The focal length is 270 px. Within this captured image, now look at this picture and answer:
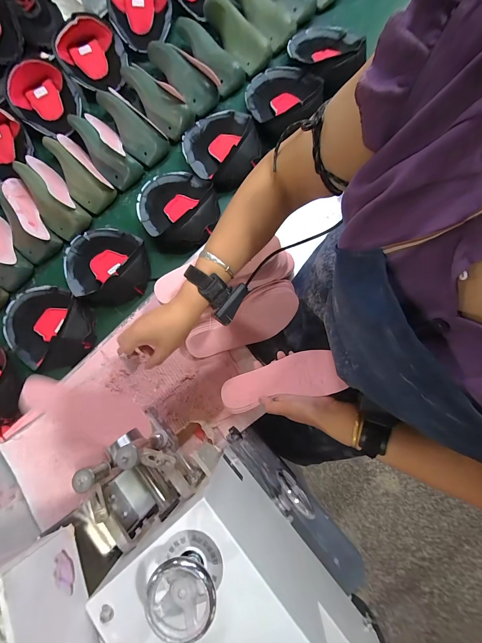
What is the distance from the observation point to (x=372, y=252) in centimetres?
24.3

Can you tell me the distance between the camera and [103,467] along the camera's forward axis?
384 mm

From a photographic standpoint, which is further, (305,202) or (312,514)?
(312,514)

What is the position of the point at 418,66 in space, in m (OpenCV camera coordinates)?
(0.119, -0.171, 0.179)

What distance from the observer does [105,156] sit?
707 millimetres

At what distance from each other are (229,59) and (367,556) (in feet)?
5.766

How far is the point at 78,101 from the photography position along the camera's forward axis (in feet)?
2.516

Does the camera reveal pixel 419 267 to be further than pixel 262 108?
No

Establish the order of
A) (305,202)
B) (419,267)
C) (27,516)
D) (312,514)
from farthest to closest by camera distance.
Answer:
(27,516) → (312,514) → (305,202) → (419,267)

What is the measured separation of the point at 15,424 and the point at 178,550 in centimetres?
56.5

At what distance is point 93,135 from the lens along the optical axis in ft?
2.268

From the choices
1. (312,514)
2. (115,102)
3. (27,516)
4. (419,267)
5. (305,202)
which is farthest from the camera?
(115,102)

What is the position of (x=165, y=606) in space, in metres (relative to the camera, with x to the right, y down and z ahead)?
(-0.071, 0.266, 0.249)

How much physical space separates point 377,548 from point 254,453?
3.074 ft

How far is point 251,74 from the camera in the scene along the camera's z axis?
0.745 meters

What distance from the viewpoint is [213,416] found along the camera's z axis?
56.7cm

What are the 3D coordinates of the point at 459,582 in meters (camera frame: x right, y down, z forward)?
(0.836, 0.999, 1.021)

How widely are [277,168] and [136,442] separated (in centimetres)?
41.8

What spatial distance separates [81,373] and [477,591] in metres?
1.595

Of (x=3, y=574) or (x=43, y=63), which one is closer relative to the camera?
(x=3, y=574)

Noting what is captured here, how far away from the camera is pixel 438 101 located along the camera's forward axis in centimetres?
17.5

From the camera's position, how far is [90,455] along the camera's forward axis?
559 mm
